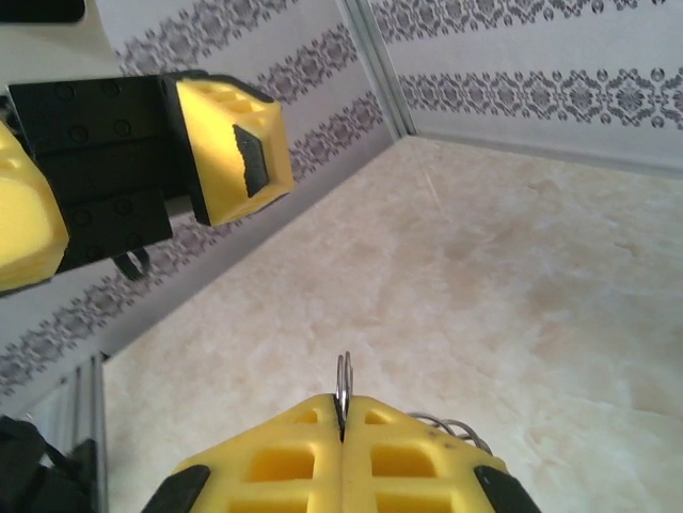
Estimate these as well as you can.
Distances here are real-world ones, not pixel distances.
1. how far apart the spot at pixel column 114, row 496 and the spot at pixel column 403, row 156
Round it.
67 cm
2. What's the range from the camera to the spot at pixel column 531, row 478? Round it.
31 cm
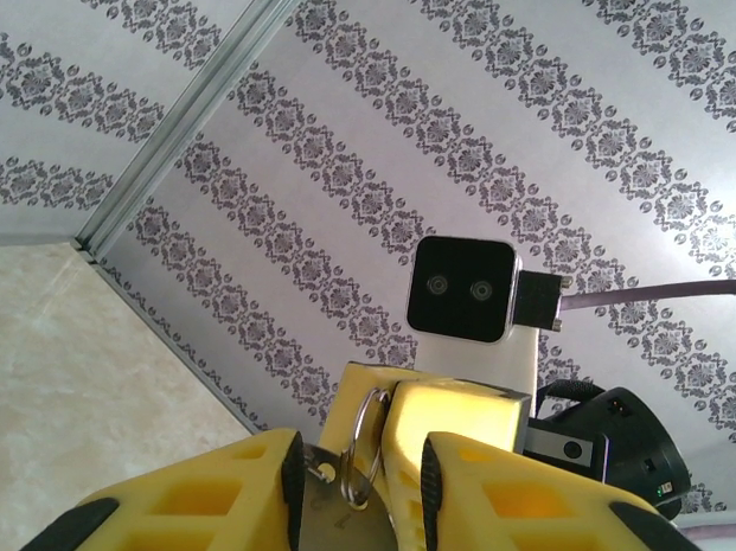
3. how far apart the spot at pixel column 82, row 482 and the spot at pixel column 430, row 510
Round it.
45 cm
4. What's the range from the camera to the spot at pixel column 498, row 165? Round it.
64 cm
